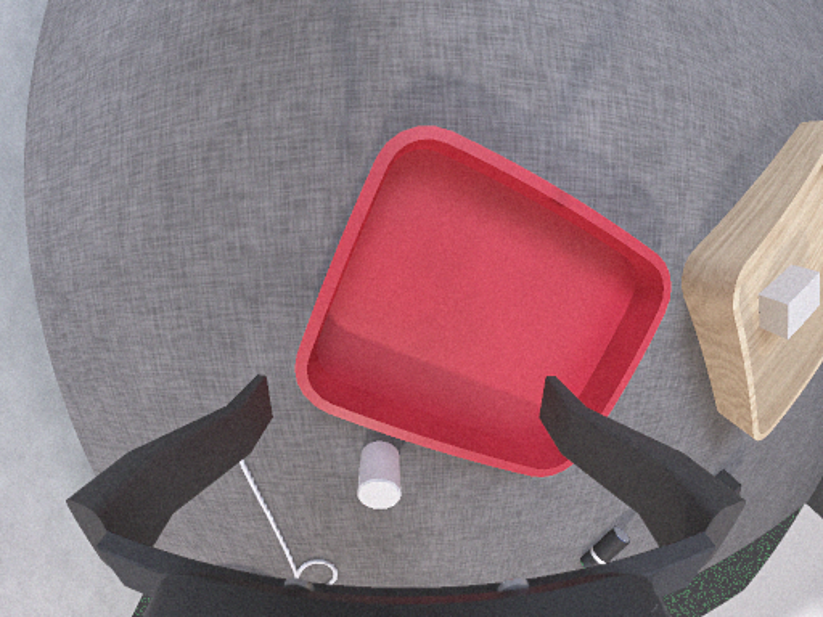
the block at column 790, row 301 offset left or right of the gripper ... Right: 326 mm.
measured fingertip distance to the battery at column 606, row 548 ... 315 mm.
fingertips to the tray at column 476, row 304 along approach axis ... 92 mm.
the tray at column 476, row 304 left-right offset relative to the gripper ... Right: 42 mm.
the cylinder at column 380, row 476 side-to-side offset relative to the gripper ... Left: 16 mm.
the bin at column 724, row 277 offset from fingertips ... Right: 210 mm; up: 41 mm; forward: 60 mm.
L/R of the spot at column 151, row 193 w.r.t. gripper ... Left.
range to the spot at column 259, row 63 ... 176 mm.
